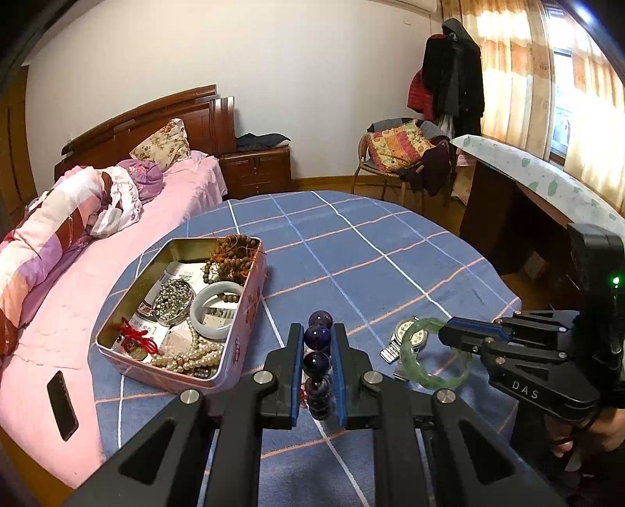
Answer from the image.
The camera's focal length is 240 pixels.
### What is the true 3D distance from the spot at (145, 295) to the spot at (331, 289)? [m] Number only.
0.237

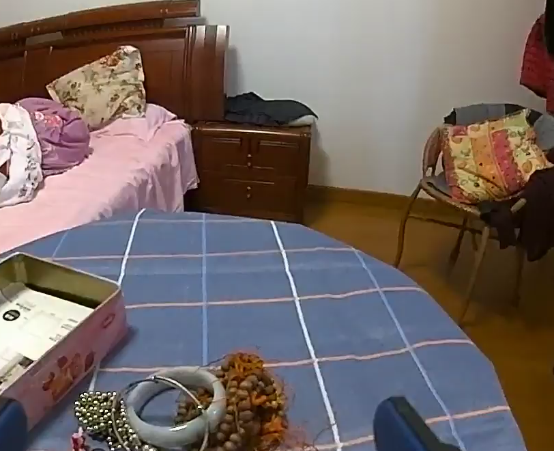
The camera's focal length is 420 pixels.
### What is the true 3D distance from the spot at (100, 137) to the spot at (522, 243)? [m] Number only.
1.642

